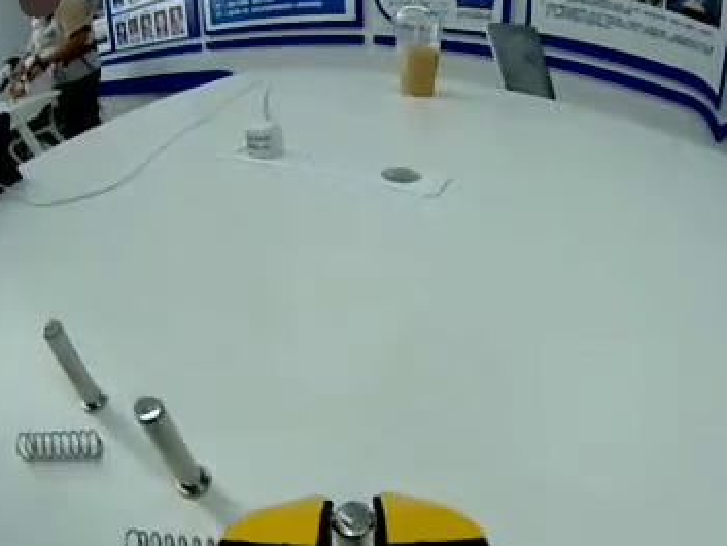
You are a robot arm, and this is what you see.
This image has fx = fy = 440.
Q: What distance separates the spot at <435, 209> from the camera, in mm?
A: 379 millimeters
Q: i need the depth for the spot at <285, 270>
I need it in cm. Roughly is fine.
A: 30 centimeters
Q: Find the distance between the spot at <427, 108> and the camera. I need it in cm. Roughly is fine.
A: 69 centimeters
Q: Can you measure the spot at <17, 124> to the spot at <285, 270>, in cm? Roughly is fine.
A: 220 centimeters
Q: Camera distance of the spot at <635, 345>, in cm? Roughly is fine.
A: 24 centimeters
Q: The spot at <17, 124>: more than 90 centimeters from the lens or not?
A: Yes
